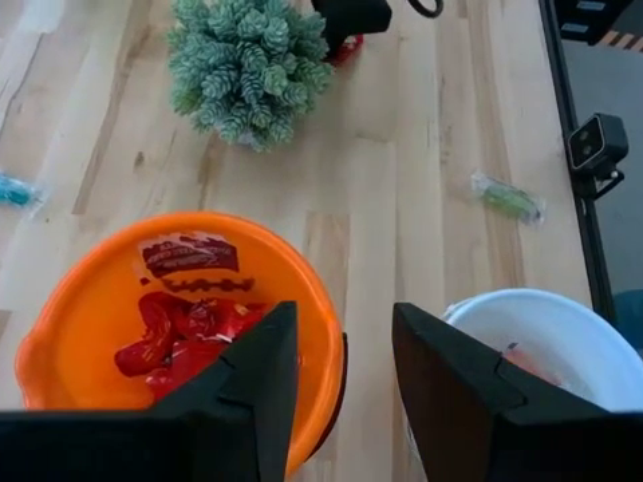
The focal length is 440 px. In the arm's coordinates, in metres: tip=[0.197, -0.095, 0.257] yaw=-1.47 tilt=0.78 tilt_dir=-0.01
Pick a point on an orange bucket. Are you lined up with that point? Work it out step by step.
Orange bucket: at (194, 255)
Where the gripper would land if it went straight down: (285, 403)
Offset right in the image: about -0.068 m
Offset up in the image: about 0.085 m
Image right, in the arm's axes = (cos(yaw), sin(yaw)) = (cos(-1.47), sin(-1.47)) = (0.101, -0.995)
Image up, in the arm's axes = (-sin(yaw), cos(yaw)) = (0.995, 0.101)
Move = offset right * image right + offset up * image up = -0.068 * (0.101, -0.995) + 0.085 * (0.995, 0.101) = (0.078, 0.076) m
New position = tip + move = (0.197, -0.095) + (0.078, 0.076) = (0.275, -0.019) m
Distance to move = sqrt(0.078^2 + 0.076^2) = 0.109 m
Lined up (within 0.02 m)? 0.109 >= 0.02, so no
